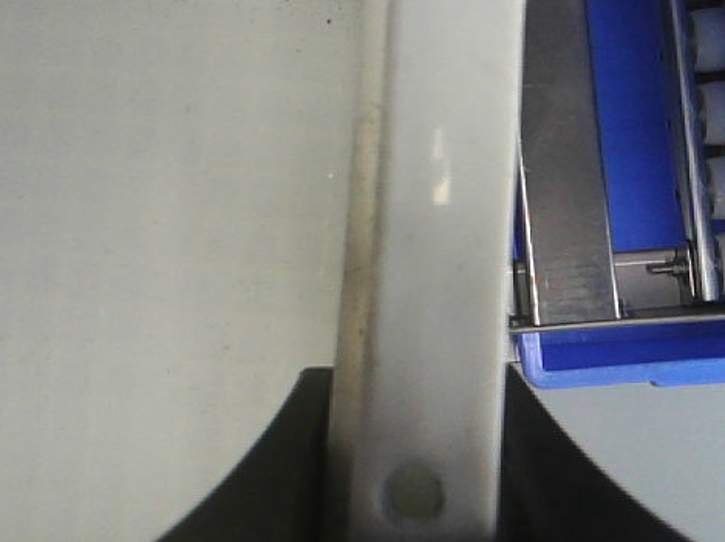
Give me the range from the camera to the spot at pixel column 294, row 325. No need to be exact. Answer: 0.30 metres.
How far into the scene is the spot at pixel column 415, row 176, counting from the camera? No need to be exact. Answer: 0.08 metres.
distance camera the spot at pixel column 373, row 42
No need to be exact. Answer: 0.08 metres.
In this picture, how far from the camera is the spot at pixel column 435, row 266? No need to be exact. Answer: 0.08 metres.
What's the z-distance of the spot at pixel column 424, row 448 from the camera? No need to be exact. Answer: 0.08 metres.
